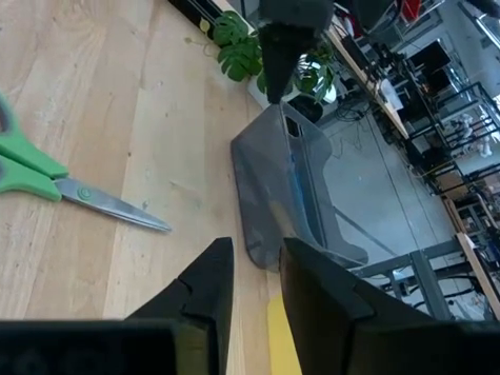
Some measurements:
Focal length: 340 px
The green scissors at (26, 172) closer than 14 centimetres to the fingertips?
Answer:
no
